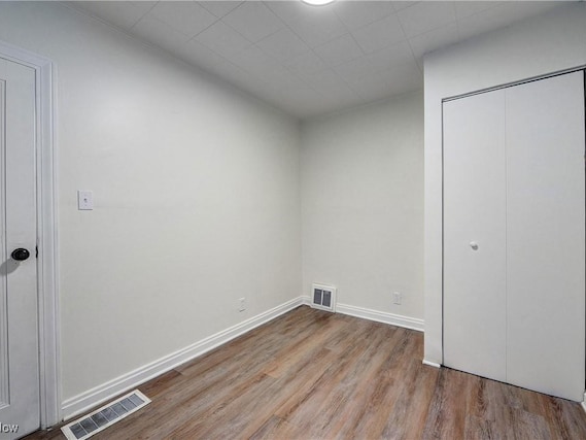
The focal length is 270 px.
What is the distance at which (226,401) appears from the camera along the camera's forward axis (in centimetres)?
174

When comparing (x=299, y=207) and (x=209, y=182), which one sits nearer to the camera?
(x=209, y=182)

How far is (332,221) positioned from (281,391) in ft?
6.66

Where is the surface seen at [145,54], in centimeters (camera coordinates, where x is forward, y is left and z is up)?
(199, 108, 122)

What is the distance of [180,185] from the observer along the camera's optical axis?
2.20 m

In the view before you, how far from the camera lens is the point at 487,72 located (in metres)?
1.94

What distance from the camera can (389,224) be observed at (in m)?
3.01

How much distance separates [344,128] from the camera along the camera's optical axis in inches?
130

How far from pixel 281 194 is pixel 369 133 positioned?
123cm

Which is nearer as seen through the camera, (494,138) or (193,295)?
(494,138)

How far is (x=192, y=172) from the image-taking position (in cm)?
228

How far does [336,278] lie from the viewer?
339 centimetres

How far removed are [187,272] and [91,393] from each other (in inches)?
36.9

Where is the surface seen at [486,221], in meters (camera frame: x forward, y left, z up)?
(1.95, -1.38, -0.01)

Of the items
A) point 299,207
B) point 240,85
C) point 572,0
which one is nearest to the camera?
point 572,0

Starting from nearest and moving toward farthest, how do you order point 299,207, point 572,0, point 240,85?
point 572,0
point 240,85
point 299,207

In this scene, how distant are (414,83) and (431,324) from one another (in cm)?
220

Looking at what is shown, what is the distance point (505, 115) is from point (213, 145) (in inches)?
89.1

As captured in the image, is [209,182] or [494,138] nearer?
[494,138]

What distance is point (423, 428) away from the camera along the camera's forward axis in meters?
1.53

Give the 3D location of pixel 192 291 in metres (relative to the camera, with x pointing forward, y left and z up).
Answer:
(2.28, 0.85, -0.60)

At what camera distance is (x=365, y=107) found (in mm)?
3152

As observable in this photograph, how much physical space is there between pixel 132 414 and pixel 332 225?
8.41 ft
